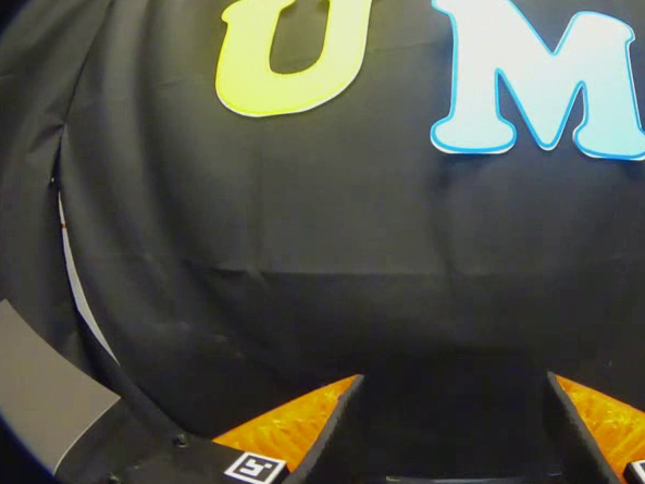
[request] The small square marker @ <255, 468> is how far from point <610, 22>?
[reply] 702 mm
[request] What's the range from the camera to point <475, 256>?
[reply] 476 mm
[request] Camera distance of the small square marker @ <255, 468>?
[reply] 75 mm
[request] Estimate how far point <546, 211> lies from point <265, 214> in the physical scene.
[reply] 443 mm
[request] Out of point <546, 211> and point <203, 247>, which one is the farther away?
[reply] point <203, 247>
